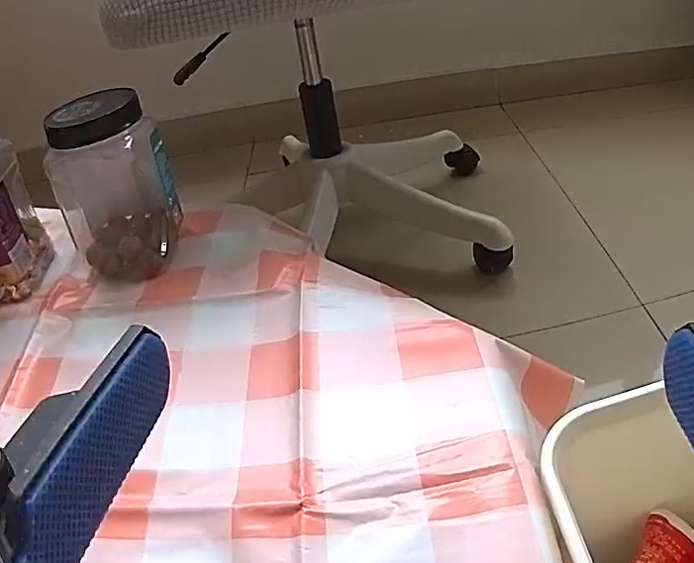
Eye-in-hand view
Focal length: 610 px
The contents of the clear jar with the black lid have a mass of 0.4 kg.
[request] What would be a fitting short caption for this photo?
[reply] Gripper over a checked tablecloth
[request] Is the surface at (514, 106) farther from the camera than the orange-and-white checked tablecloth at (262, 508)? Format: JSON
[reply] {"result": true}
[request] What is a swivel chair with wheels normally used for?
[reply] It is used for sitting on while being able to turn and roll around.
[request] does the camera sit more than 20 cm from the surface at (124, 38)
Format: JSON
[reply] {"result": true}
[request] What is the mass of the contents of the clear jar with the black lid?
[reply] The contents have a mass of 0.4 kg.
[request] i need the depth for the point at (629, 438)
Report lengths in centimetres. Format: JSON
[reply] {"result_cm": 36.1}
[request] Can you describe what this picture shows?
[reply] Blue-padded gripper jaws reach over a table with a checked cloth, with clear jars on the left, a cream container on the right and a wheeled chair behind.
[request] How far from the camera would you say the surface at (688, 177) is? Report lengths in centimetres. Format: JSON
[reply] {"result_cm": 98.8}
